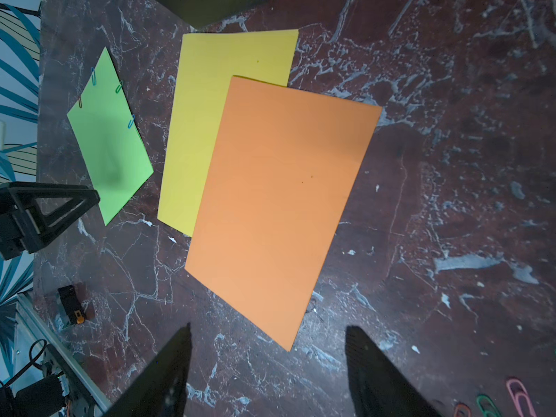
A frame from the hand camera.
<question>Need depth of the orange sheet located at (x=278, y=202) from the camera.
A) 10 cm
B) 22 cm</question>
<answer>B</answer>
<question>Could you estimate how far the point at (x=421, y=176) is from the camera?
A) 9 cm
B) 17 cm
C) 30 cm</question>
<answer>B</answer>
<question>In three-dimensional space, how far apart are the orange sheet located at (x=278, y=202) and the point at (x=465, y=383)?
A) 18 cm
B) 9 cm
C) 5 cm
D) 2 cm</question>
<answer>A</answer>
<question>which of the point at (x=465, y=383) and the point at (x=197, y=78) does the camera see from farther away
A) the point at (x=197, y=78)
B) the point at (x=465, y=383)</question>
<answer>A</answer>
